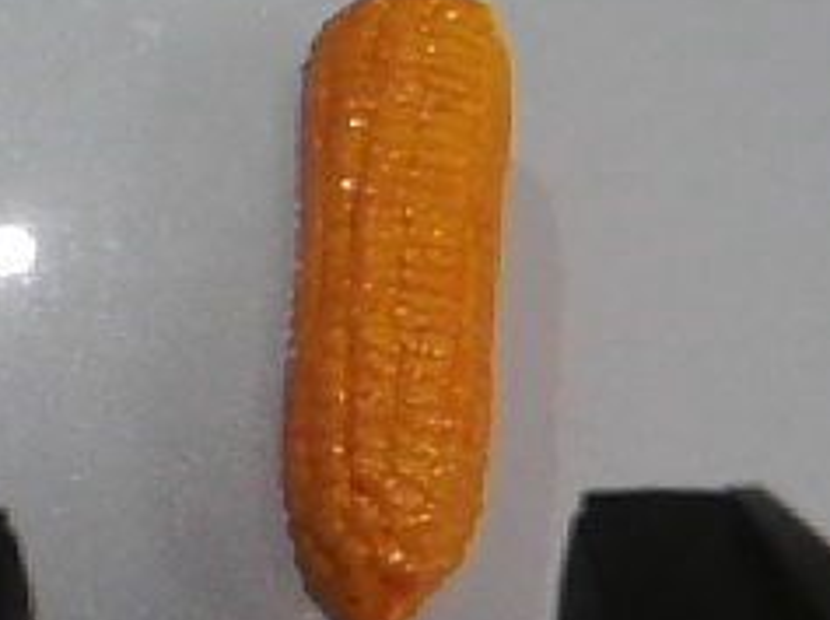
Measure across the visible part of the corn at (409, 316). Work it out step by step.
Real size ≈ 3.7 cm
Opposite edges: (297, 310), (493, 322)
Size in pixels = √((493 - 297)² + (322 - 310)²) = 196 px
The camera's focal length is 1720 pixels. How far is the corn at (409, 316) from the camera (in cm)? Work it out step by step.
Depth = focal length · real size / size in pixels = 1720 · 3.7 / 196 = 32.5 cm
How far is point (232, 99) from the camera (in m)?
0.399
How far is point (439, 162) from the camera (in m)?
0.336
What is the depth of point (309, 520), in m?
0.308
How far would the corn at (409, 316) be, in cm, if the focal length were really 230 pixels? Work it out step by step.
Depth = focal length · real size / size in pixels = 230 · 3.7 / 196 = 4.3 cm
